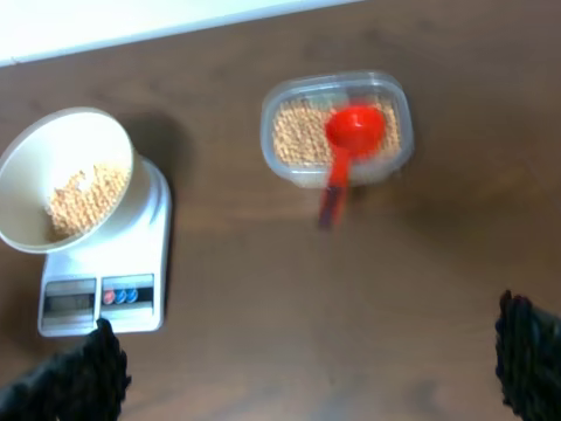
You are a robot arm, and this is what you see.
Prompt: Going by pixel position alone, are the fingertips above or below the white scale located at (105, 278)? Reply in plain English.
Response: The fingertips appear below the white scale located at (105, 278) in the picture.

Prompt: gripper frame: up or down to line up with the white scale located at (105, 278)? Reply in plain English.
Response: Move the gripper down.

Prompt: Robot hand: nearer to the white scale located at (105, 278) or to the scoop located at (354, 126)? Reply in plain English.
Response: Go with the scoop.

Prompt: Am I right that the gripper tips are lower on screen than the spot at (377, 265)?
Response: Yes.

